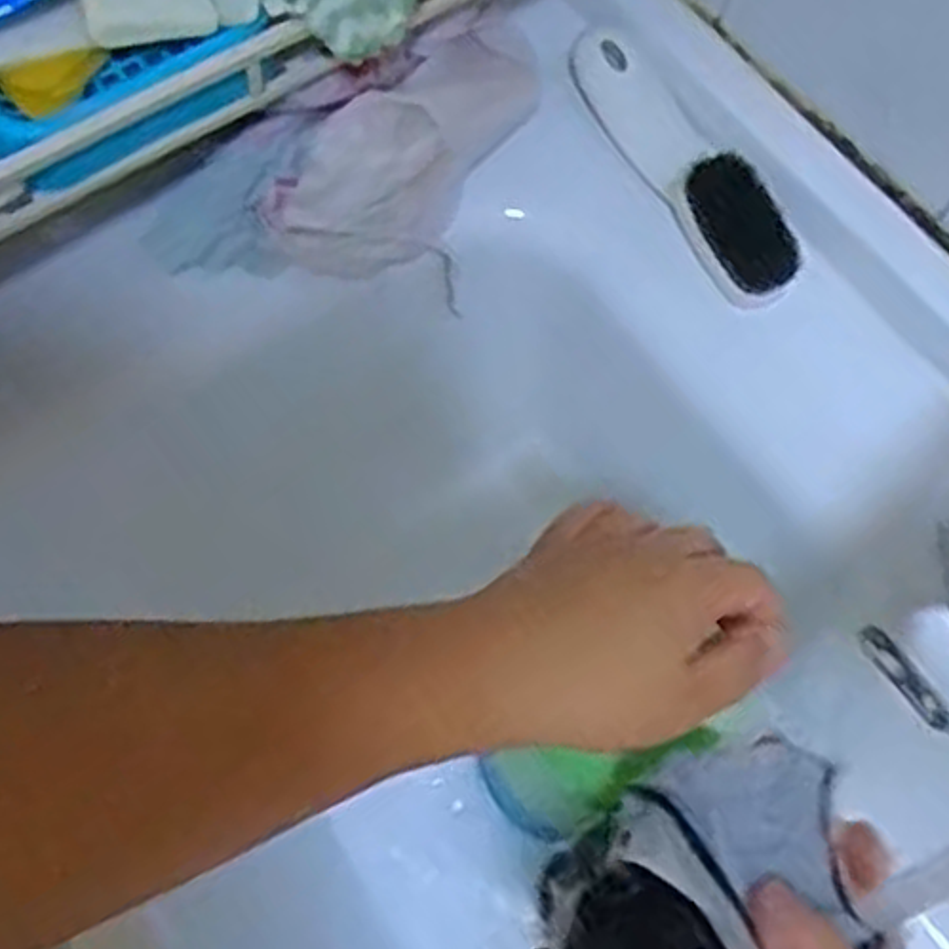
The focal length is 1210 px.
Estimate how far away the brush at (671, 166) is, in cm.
59.9
